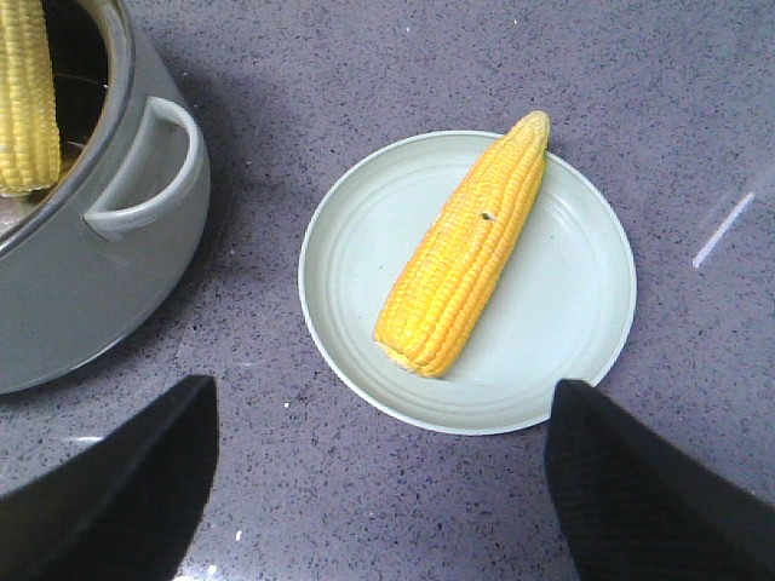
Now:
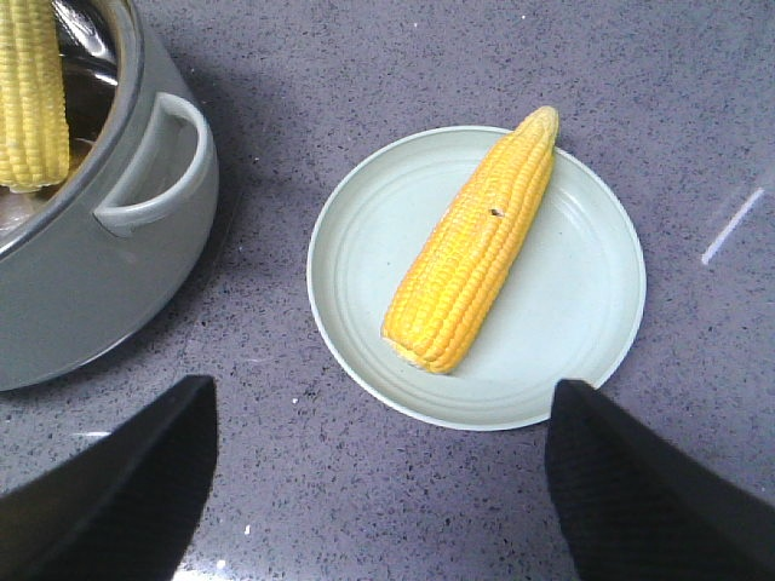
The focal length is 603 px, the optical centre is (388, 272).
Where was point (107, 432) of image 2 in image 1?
[97, 437]
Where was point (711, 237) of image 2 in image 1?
[701, 242]
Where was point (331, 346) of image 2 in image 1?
[322, 350]
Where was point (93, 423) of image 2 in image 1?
[84, 428]
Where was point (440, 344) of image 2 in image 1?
[431, 348]
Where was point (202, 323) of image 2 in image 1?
[194, 328]
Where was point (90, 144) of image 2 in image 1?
[80, 148]
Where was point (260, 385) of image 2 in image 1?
[252, 389]
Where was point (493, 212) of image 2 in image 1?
[484, 216]
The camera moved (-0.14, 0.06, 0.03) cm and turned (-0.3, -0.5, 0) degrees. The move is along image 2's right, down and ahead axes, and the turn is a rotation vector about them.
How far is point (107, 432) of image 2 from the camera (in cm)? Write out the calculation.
In image 1: (97, 437)
Lens distortion: small
With the camera's turn undone = (97, 437) rotated by (0.3, 0.5, 0) degrees = (104, 433)
Shift in x = 104 − 107 = -3 px, too small to triangulate
Depth ≈ 35.1 cm
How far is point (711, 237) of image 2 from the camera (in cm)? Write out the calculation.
In image 1: (701, 242)
Lens distortion: small
With the camera's turn undone = (701, 242) rotated by (0.3, 0.5, 0) degrees = (708, 239)
Shift in x = 708 − 711 = -3 px, too small to triangulate
Depth ≈ 38.6 cm
